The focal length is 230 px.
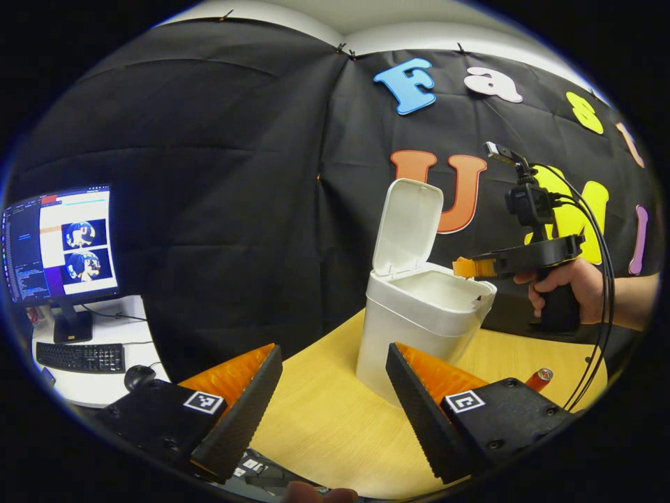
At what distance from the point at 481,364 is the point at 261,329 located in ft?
2.530

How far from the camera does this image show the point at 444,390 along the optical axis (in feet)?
0.252

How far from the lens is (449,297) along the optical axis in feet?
1.433

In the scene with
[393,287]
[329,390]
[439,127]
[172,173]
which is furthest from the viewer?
[439,127]

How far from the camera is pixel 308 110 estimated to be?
0.676 meters

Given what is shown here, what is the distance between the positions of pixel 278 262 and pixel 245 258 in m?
0.123

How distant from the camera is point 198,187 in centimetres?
55.2

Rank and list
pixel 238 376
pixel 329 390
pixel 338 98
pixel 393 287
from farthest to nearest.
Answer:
pixel 338 98 → pixel 329 390 → pixel 393 287 → pixel 238 376

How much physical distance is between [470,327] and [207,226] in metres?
0.708

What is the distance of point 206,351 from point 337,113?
1.142m

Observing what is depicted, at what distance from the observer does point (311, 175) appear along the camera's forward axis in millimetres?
770

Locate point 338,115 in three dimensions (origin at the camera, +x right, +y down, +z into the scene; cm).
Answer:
(1.2, -59.9, 71.8)

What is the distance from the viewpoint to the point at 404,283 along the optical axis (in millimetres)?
414

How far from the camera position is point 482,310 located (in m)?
0.276

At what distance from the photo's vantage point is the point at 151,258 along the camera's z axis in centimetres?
50.7

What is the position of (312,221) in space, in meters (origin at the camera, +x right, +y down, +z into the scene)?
(-0.085, -0.126, 0.822)

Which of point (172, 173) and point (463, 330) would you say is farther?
point (172, 173)

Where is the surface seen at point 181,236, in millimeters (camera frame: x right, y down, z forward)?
(-462, -55, 559)

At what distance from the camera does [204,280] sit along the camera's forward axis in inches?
24.74

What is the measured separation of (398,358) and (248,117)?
0.791m

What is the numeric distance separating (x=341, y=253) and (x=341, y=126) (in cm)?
56.0

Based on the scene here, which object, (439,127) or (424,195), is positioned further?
(439,127)
